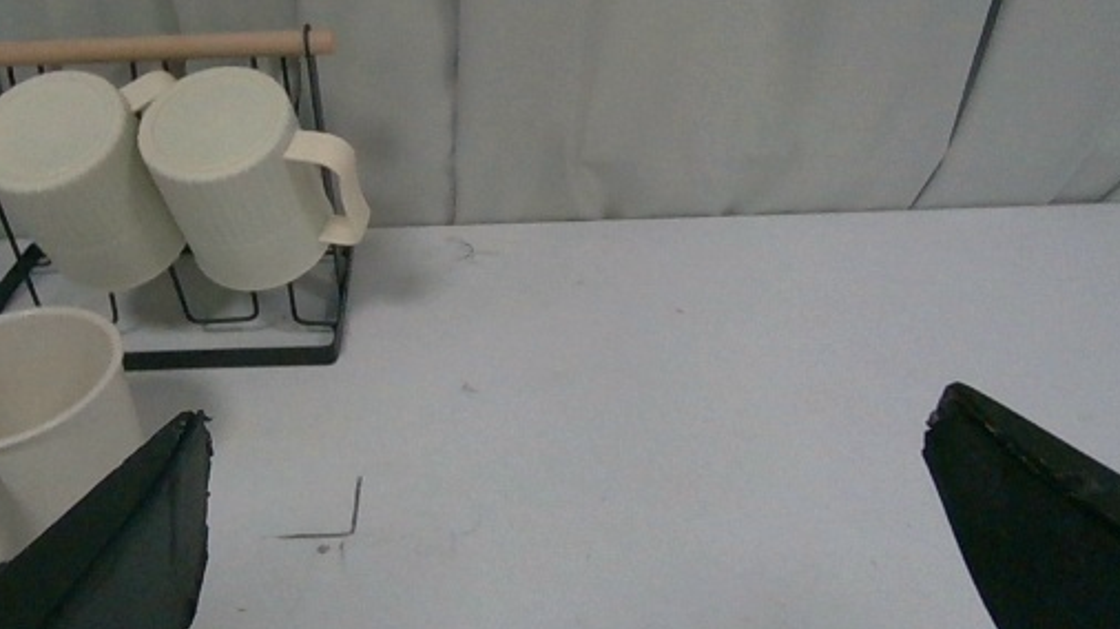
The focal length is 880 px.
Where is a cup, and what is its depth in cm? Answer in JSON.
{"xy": [231, 162], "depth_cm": 40.8}
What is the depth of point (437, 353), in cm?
51.6
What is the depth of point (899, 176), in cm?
61.4
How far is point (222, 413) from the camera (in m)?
0.475
